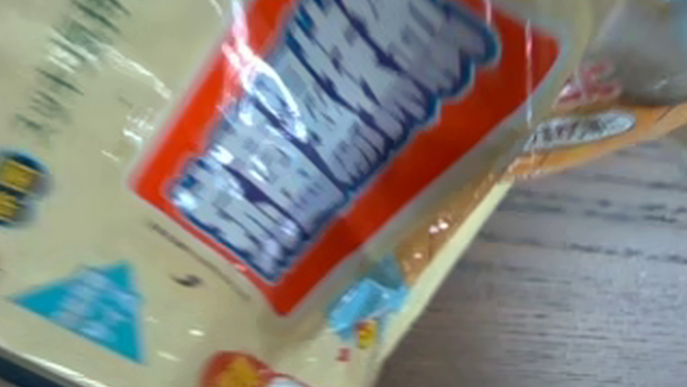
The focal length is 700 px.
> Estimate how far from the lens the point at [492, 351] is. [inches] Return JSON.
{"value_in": 7.5}
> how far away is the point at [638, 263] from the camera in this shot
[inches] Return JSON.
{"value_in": 6.8}
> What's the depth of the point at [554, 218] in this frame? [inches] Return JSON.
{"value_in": 6.6}
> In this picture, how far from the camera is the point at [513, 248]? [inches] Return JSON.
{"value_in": 6.8}
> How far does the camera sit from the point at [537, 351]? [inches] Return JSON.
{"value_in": 7.5}
